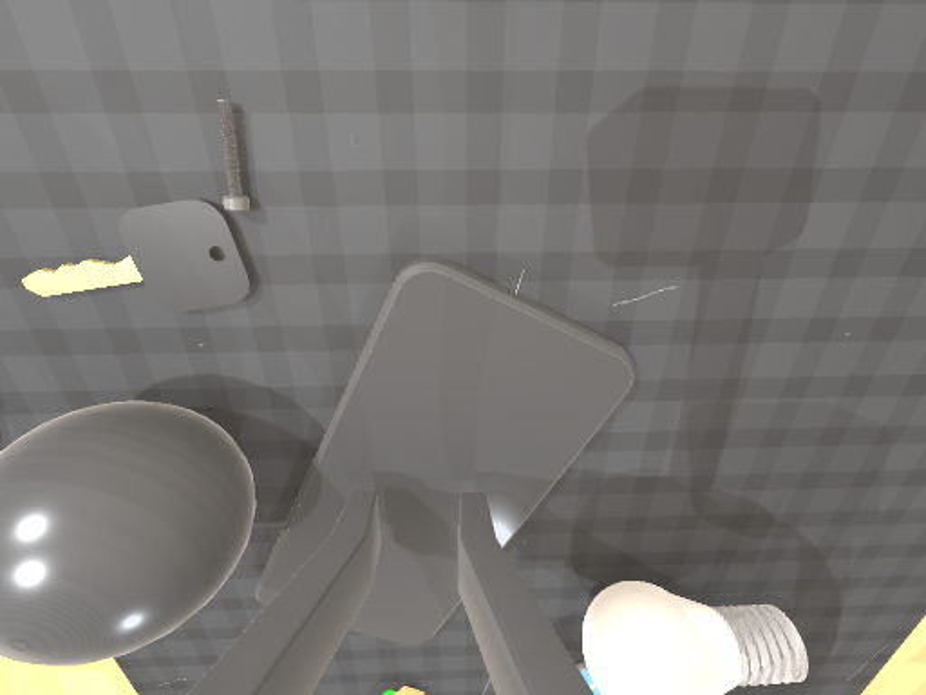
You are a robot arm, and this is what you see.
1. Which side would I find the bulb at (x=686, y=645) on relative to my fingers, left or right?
right
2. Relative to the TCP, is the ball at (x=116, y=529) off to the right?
No
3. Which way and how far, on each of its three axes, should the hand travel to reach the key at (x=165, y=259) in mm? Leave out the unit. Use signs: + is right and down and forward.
-64, -80, +12
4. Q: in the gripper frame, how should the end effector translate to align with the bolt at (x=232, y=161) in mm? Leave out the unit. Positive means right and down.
-40, -103
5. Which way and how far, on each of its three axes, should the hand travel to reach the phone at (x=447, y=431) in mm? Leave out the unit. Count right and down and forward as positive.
+9, -26, +11
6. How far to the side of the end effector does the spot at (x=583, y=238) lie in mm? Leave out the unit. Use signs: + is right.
+46
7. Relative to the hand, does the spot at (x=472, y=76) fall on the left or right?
right
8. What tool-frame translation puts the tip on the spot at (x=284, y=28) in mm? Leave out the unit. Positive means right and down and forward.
-25, -129, +15
